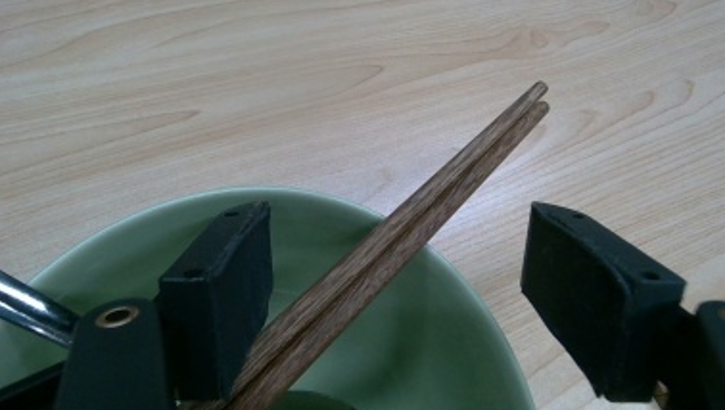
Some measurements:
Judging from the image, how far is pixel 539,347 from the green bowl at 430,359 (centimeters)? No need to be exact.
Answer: 7
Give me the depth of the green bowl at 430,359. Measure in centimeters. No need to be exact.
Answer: 12
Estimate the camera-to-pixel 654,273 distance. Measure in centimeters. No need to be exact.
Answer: 7
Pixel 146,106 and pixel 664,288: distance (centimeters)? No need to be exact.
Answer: 20
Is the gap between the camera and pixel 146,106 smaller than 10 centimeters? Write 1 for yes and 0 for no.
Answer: 0
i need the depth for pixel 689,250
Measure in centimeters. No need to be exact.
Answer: 20
